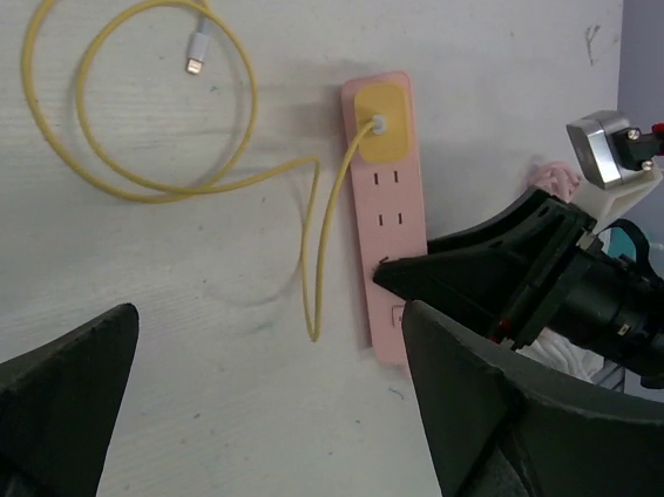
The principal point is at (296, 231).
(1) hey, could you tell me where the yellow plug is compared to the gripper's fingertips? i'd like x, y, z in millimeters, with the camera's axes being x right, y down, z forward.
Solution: (56, -99, 109)
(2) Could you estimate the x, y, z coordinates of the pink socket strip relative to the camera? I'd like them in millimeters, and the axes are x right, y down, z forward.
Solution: (61, -21, 301)
